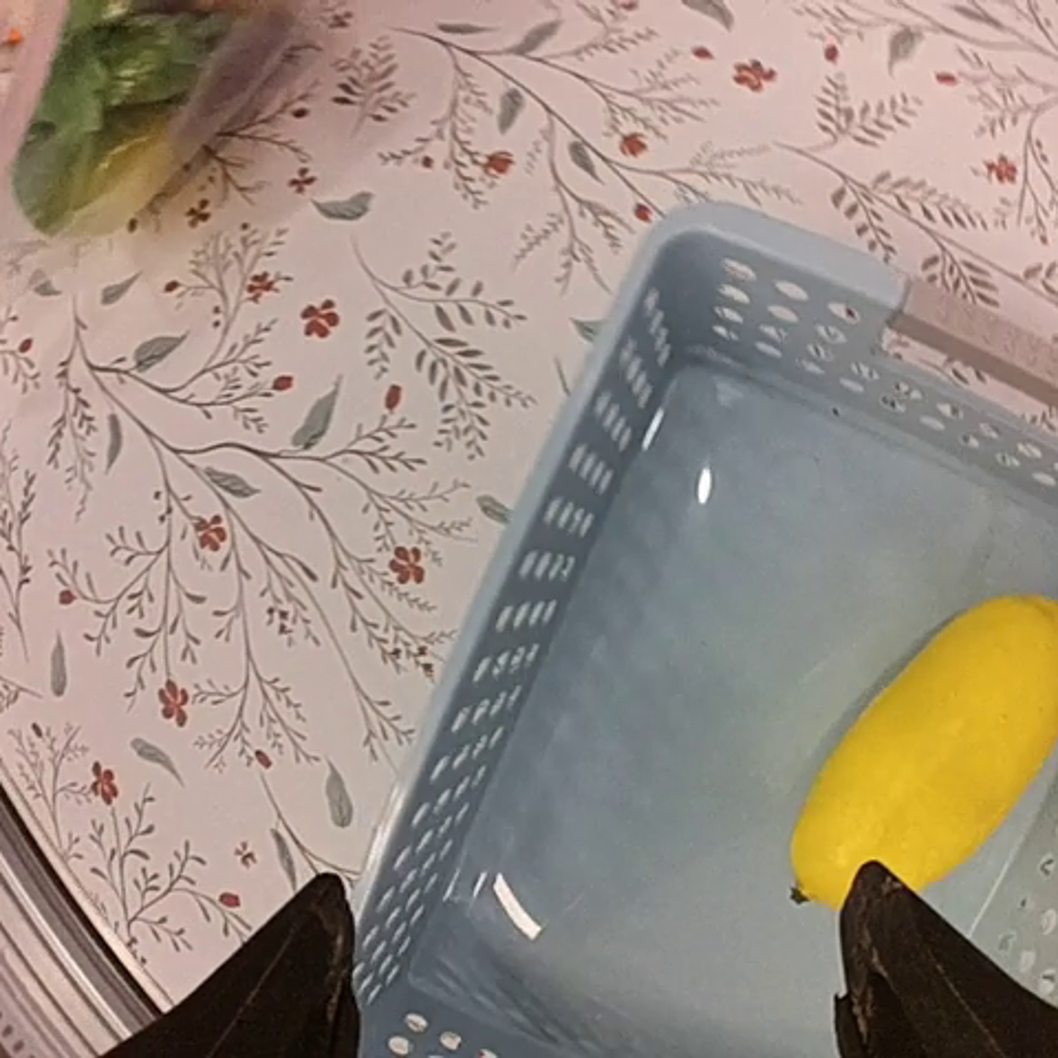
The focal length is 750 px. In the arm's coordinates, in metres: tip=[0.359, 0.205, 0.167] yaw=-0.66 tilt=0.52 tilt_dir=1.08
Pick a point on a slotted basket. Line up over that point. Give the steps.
Slotted basket: pixel (763, 501)
Where the gripper would land: (637, 718)
Error right in the picture ~ 0.045 m
Error up in the picture ~ 0.073 m
Picture right, in the arm's axes = (cos(yaw), sin(yaw)) = (cos(-0.66), sin(-0.66)) = (0.790, -0.613)
Picture up, in the arm's axes = (-sin(yaw), cos(yaw)) = (0.613, 0.790)
Move = error right * picture right + error up * picture up = 0.045 * (0.790, -0.613) + 0.073 * (0.613, 0.790) = (0.080, 0.030) m
New position = tip + move = (0.359, 0.205) + (0.080, 0.030) = (0.439, 0.235) m
Distance to move = sqrt(0.080**2 + 0.030**2) = 0.085 m
Already lined up (within 0.02 m)? 0.085 >= 0.02, so no
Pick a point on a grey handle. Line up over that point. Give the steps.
Grey handle: pixel (933, 318)
Where the gripper would land: (637, 718)
Error right in the picture ~ 0.079 m
Error up in the picture ~ 0.107 m
Picture right, in the arm's axes = (cos(yaw), sin(yaw)) = (cos(-0.66), sin(-0.66)) = (0.790, -0.613)
Picture up, in the arm's axes = (-sin(yaw), cos(yaw)) = (0.613, 0.790)
Move = error right * picture right + error up * picture up = 0.079 * (0.790, -0.613) + 0.107 * (0.613, 0.790) = (0.128, 0.036) m
New position = tip + move = (0.359, 0.205) + (0.128, 0.036) = (0.487, 0.241) m
Distance to move = sqrt(0.128**2 + 0.036**2) = 0.133 m
Already lined up (within 0.02 m)? 0.133 >= 0.02, so no
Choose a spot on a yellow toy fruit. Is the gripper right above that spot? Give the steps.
Yellow toy fruit: pixel (940, 759)
Where the gripper would land: (637, 718)
Error right in the picture ~ 0.087 m
Error up in the picture ~ -0.006 m
Picture right, in the arm's axes = (cos(yaw), sin(yaw)) = (cos(-0.66), sin(-0.66)) = (0.790, -0.613)
Picture up, in the arm's axes = (-sin(yaw), cos(yaw)) = (0.613, 0.790)
Move = error right * picture right + error up * picture up = 0.087 * (0.790, -0.613) + (-0.006) * (0.613, 0.790) = (0.065, -0.058) m
New position = tip + move = (0.359, 0.205) + (0.065, -0.058) = (0.424, 0.147) m
Distance to move = sqrt(0.065**2 + (-0.058)**2) = 0.087 m
Lined up (within 0.02 m)? 0.087 >= 0.02, so no
